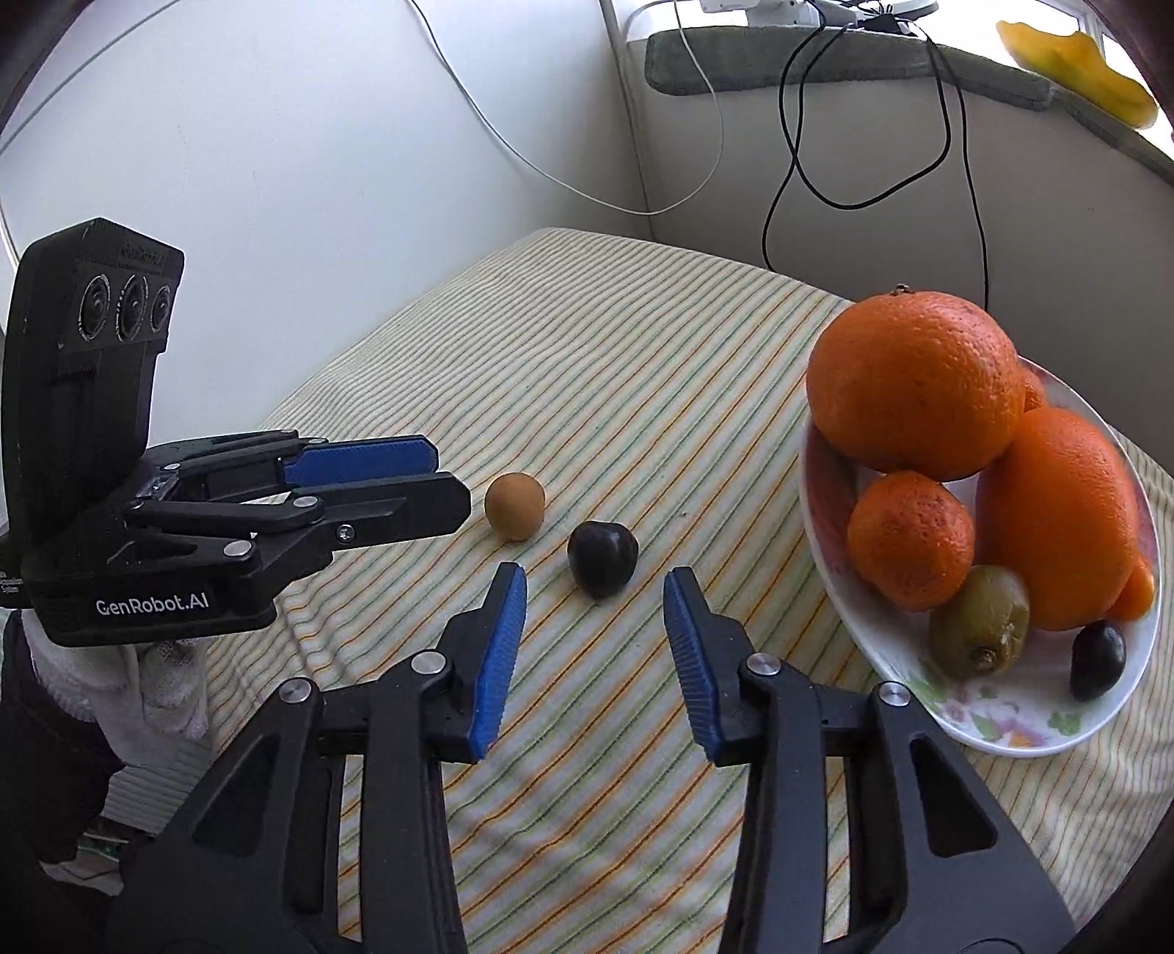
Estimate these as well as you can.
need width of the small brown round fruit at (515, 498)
0.02 metres
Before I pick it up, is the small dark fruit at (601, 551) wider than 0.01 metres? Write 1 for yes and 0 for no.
1
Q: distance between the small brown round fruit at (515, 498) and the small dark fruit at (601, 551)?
0.04 metres
